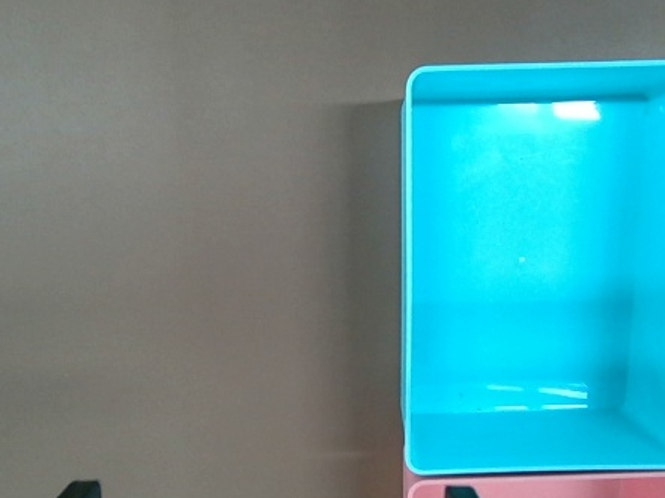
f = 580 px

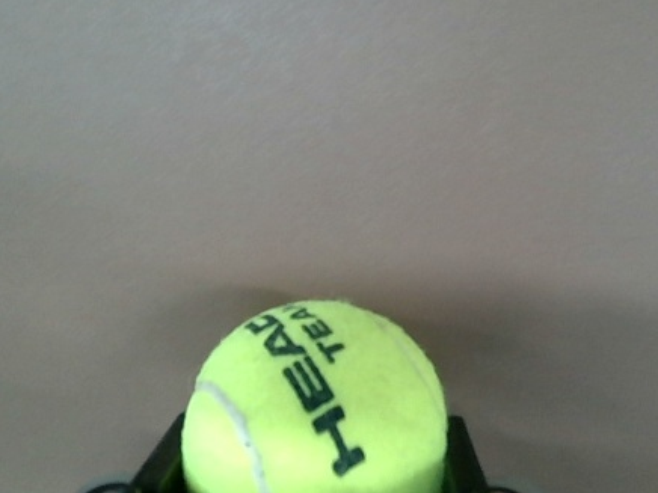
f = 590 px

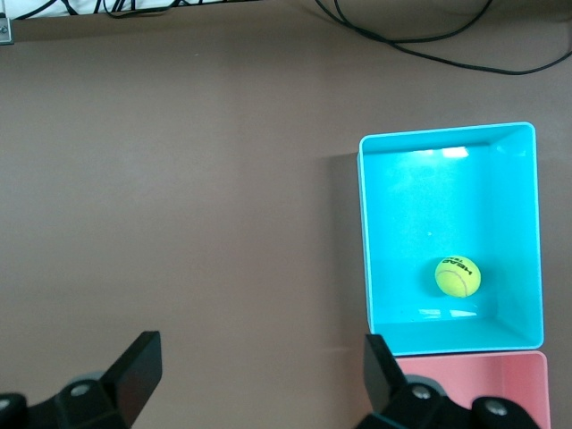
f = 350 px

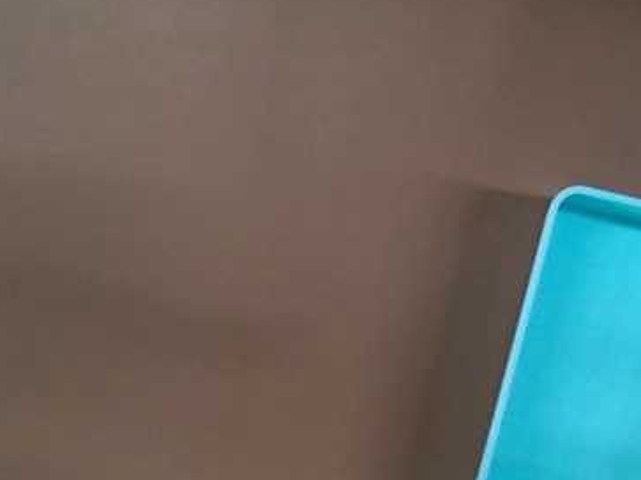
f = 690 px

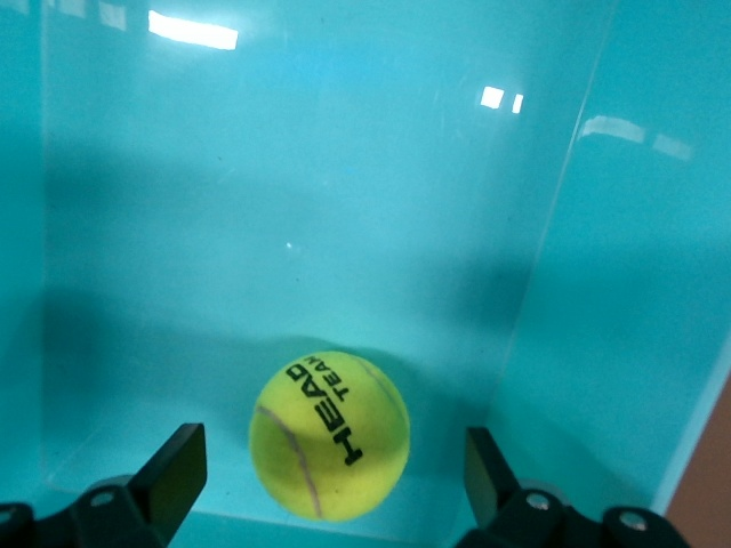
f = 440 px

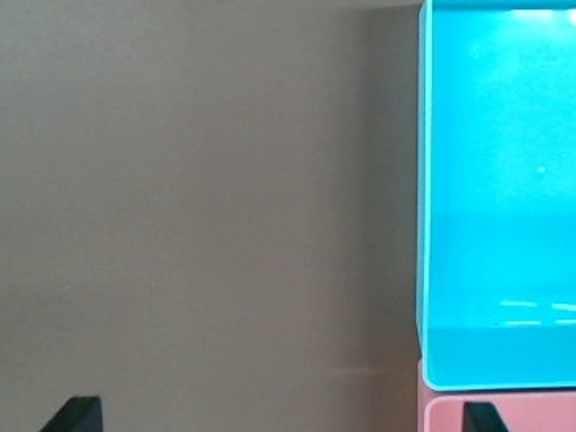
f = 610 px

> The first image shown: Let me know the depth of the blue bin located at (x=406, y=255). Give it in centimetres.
The camera is separated from the blue bin located at (x=406, y=255) by 46.0 cm.
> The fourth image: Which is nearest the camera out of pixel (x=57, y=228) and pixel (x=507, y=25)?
In the depth comparison of pixel (x=57, y=228) and pixel (x=507, y=25), the closer one is pixel (x=507, y=25).
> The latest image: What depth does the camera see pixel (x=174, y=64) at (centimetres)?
The picture puts pixel (x=174, y=64) at a depth of 54.3 cm.
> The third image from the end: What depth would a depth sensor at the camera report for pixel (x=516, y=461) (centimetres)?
The distance from the camera to pixel (x=516, y=461) is 46.3 cm.
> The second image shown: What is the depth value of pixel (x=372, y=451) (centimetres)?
The range from the camera to pixel (x=372, y=451) is 12.2 cm.
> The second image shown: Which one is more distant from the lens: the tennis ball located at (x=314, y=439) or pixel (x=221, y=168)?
From the camera's viewpoint, the farther of the tennis ball located at (x=314, y=439) and pixel (x=221, y=168) is pixel (x=221, y=168).
